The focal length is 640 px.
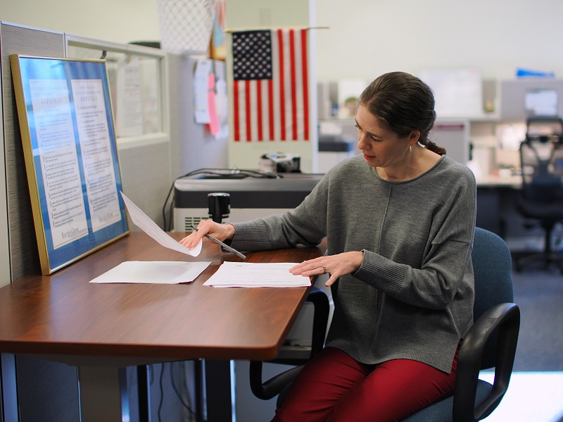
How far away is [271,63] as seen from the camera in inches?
111

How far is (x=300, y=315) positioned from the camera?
1.92 m

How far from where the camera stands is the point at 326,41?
23.4 ft

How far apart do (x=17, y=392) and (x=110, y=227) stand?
535 millimetres

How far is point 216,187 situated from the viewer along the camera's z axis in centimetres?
200

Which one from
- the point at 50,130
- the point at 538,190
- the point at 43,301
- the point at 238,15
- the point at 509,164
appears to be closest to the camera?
the point at 43,301

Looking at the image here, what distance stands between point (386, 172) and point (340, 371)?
0.49m

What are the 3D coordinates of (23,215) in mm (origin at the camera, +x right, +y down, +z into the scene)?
(-567, 9, 1397)

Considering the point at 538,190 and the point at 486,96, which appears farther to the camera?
the point at 486,96

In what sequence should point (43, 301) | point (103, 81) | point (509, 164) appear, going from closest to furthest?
point (43, 301), point (103, 81), point (509, 164)

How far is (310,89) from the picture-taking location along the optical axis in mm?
2848

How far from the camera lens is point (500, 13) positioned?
673 centimetres

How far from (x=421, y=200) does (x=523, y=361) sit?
2087 mm

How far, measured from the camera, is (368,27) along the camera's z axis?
7.04 m

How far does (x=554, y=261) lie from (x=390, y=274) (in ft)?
13.7

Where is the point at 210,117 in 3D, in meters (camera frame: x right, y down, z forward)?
(-0.32, -0.42, 2.88)

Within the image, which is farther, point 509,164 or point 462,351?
point 509,164

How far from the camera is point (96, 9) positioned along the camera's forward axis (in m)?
5.01

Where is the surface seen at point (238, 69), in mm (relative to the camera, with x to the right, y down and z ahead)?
(-189, -627, 2816)

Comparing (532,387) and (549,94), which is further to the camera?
(549,94)

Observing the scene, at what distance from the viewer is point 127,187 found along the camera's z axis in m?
2.00

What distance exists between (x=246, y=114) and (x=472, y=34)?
4.74 metres

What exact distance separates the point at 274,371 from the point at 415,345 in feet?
2.46
